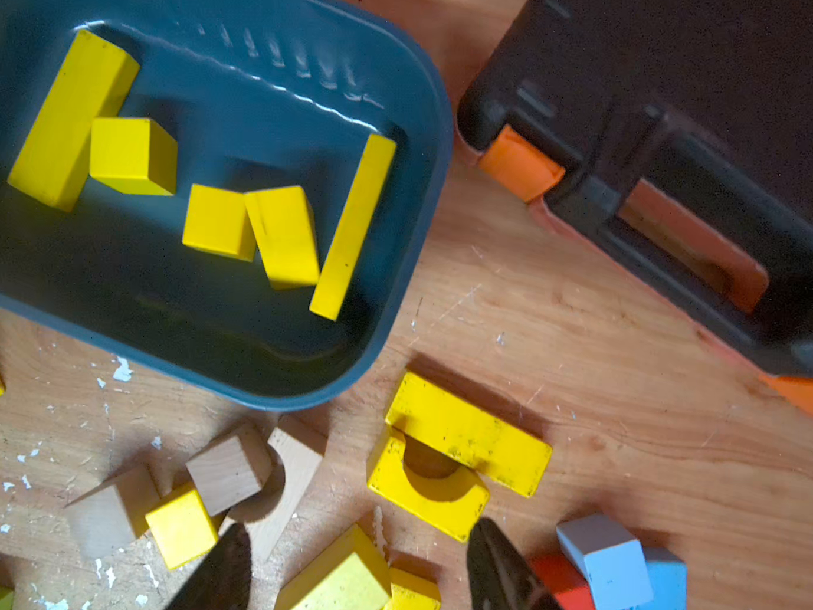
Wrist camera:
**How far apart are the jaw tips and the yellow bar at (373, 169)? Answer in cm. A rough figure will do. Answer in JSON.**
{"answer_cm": 16}

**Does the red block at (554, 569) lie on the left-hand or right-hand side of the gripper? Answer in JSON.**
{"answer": "right"}

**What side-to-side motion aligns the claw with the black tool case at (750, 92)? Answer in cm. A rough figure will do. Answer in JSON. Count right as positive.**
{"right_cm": 17}

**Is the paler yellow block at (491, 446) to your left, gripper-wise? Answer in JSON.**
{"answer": false}

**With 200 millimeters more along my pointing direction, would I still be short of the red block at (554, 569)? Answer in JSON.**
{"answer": false}

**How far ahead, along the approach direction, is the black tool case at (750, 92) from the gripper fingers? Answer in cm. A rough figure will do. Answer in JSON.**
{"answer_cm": 14}

